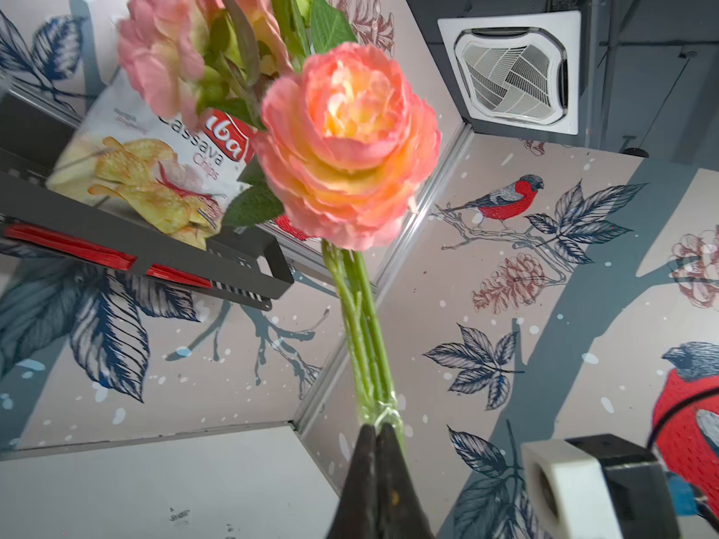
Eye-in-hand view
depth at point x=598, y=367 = 552 millimeters.
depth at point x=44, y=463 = 456 millimeters.
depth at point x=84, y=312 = 473 millimeters.
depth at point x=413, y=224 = 882 millimeters.
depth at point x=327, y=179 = 97 millimeters.
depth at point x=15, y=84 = 312 millimeters.
